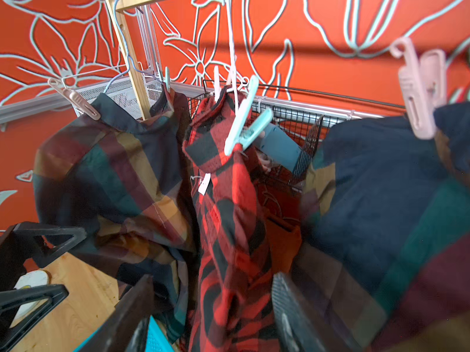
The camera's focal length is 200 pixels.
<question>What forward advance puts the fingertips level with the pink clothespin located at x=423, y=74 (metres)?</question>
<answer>Around 0.099m forward.</answer>
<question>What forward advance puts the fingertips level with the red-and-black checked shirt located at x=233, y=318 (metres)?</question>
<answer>Around 0.031m forward.</answer>
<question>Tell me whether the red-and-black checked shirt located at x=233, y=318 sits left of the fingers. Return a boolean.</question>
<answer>false</answer>
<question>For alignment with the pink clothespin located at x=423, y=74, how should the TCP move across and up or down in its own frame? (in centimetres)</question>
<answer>Move the gripper 15.3cm right and 8.3cm up.</answer>
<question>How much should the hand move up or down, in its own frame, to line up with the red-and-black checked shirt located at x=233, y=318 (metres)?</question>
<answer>Move 0.083m down.</answer>
